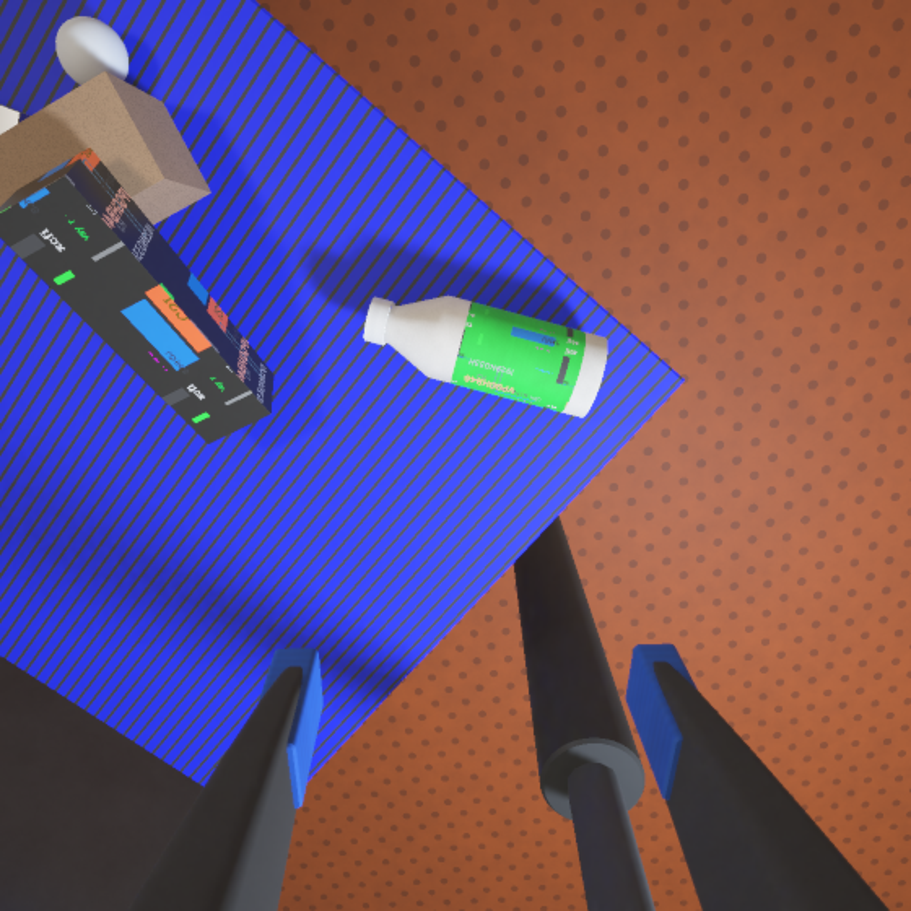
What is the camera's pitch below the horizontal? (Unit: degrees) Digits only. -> 74
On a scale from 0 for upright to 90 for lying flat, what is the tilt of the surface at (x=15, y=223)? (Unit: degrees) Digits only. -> 62
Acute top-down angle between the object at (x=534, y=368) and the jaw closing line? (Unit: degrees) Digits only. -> 14
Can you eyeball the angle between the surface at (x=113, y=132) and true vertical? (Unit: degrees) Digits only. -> 90
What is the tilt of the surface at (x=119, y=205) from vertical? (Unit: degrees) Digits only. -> 0
